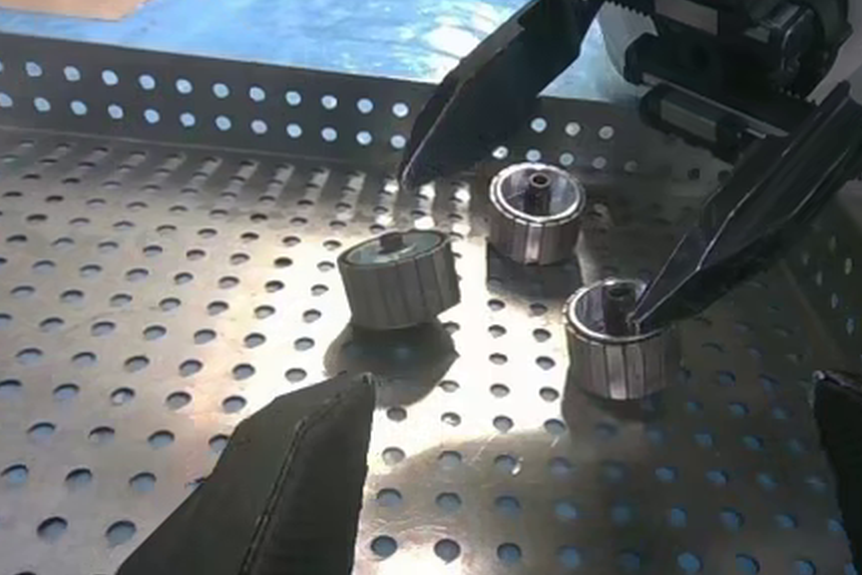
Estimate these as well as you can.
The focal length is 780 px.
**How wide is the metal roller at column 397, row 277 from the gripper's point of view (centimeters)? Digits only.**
3.5

